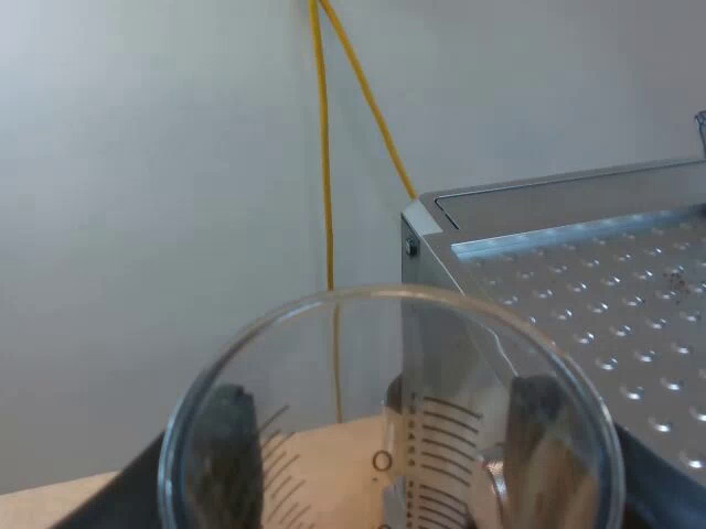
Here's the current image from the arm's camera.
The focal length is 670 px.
Give the depth of the surface at [384, 100] relative to the camera. Roughly is fine.
about 1011 mm

please estimate depth for the surface at [374, 240]
Roughly is fine.
about 1142 mm

Need depth of the surface at [312, 25] from the camera. Roughly is fine.
about 925 mm

Tell me the distance from the camera to the surface at [111, 326]. Roughly is fine.
about 1089 mm

